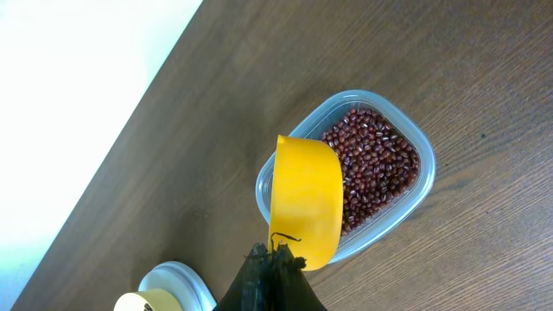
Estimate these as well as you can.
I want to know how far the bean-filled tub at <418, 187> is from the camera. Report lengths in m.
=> Roughly 0.220 m from the viewpoint.
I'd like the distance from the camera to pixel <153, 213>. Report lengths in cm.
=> Roughly 49.4 cm.
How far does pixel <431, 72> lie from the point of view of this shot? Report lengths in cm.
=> Approximately 27.6 cm.
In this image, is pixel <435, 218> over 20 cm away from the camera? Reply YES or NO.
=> YES
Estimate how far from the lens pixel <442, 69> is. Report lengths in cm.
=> 27.1 cm or so.
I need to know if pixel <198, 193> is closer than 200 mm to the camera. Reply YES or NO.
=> NO
